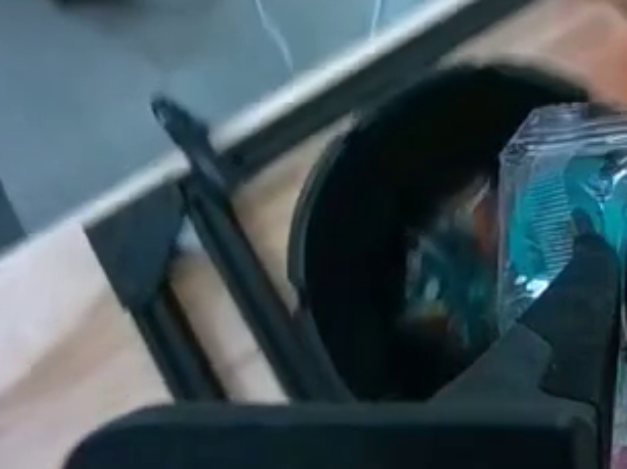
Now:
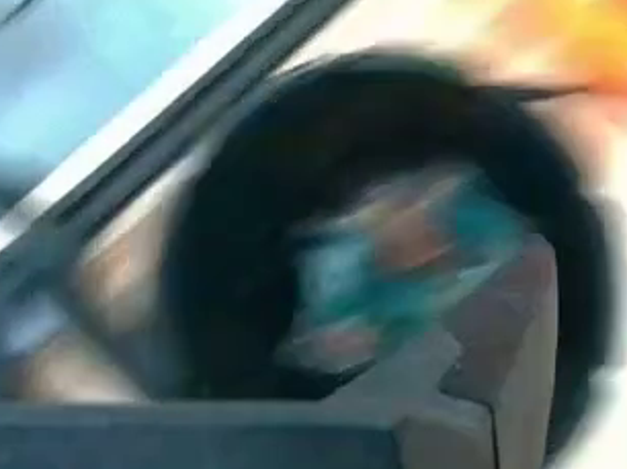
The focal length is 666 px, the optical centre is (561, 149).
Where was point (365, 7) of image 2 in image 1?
[498, 37]
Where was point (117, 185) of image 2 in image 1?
[279, 139]
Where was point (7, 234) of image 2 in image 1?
[194, 159]
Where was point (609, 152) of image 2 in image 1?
out of view
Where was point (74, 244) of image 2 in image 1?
[239, 178]
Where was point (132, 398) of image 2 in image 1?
[253, 310]
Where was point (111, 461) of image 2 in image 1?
on the gripper
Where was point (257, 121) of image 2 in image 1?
[410, 100]
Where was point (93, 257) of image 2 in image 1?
[247, 192]
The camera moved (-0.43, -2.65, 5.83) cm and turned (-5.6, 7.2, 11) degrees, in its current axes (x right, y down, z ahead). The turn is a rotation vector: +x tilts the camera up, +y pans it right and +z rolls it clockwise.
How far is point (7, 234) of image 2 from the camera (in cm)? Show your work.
Same point in image 1: (194, 159)
Lens distortion: too large to triangulate
Depth by eye ≈ 32.4 cm
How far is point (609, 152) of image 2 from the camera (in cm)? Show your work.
Same point in image 1: out of view, so can't triangulate
Depth by eye ≈ 39.0 cm
